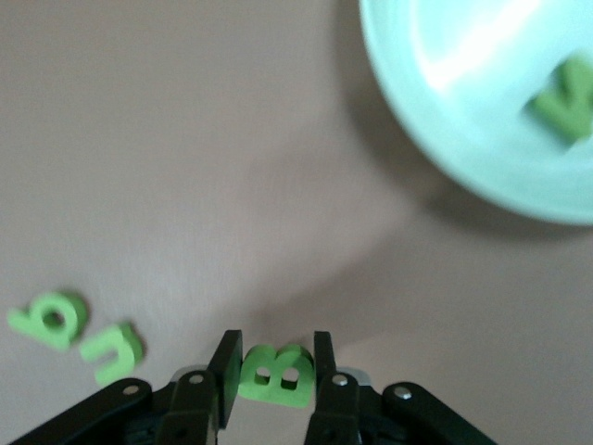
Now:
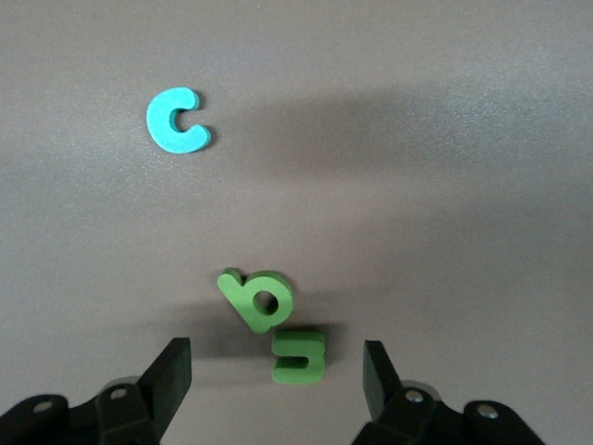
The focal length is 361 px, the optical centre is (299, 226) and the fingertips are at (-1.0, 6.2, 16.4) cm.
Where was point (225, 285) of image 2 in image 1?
[16, 324]
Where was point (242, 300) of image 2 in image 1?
[35, 330]
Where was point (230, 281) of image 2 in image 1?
[19, 320]
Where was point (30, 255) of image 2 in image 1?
out of view
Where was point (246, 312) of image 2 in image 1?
[43, 338]
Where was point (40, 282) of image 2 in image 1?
out of view
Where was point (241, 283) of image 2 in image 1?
[28, 316]
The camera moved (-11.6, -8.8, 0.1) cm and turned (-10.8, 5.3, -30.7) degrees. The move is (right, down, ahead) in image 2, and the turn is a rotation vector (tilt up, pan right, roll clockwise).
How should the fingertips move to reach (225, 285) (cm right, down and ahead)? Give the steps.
Match in image 1: (16, 324)
Lens distortion: small
Without the rotation = (16, 324) rotated by (10.8, -5.3, 30.7) degrees = (-37, 82)
Parallax in x = -37 - 225 = -262 px
Pixels from centre = -37 - 299 = -336 px
Depth = (focal length * move right - pixels from centre * move ahead) / parallax = (361 * (-11.6) - (-336) * 0.1) / (-262) = (-4187.6 - (-33.6)) / (-262) = -4154 / (-262) = 15.9 cm
Right of the camera = (x - centre x) * depth / focal length = (225 - 299) * 15.9 / 361 = -3.3 cm
Down from the camera = (y - centre y) * depth / focal length = (285 - 226) * 15.9 / 361 = 2.6 cm
From the fingertips = (right, down, depth) - fingertips = (-3.3, 2.6, 15.9) - (-1.0, 6.2, 16.4) = (-2.3, -3.6, -0.5) cm
Between the fingers? no
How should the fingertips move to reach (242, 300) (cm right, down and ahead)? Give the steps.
Match in image 1: (35, 330)
Lens distortion: small
Without the rotation = (35, 330) rotated by (10.8, -5.3, 30.7) degrees = (-19, 99)
Parallax in x = -19 - 242 = -261 px
Pixels from centre = -19 - 299 = -318 px
Depth = (focal length * move right - pixels from centre * move ahead) / parallax = (361 * (-11.6) - (-318) * 0.1) / (-261) = (-4187.6 - (-31.8)) / (-261) = -4155.8 / (-261) = 15.9 cm
Right of the camera = (x - centre x) * depth / focal length = (242 - 299) * 15.9 / 361 = -2.5 cm
Down from the camera = (y - centre y) * depth / focal length = (300 - 226) * 15.9 / 361 = 3.3 cm
From the fingertips = (right, down, depth) - fingertips = (-2.5, 3.3, 15.9) - (-1.0, 6.2, 16.4) = (-1.5, -2.9, -0.5) cm
Between the fingers? no
